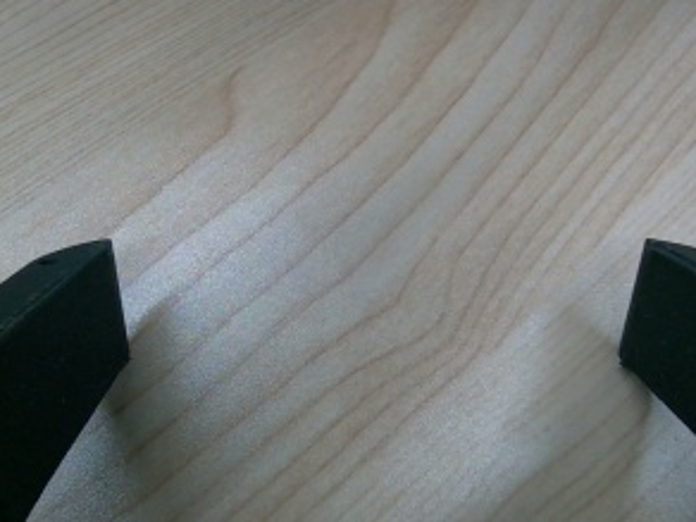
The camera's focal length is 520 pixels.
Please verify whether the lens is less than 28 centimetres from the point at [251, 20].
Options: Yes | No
Yes
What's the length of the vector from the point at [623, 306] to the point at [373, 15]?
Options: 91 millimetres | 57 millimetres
91 millimetres
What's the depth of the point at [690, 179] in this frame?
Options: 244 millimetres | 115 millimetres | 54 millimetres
115 millimetres
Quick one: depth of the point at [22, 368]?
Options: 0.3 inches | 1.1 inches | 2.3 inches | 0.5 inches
2.3 inches
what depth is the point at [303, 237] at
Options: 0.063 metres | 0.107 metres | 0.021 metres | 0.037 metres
0.107 metres
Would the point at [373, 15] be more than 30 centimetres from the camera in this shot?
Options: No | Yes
No
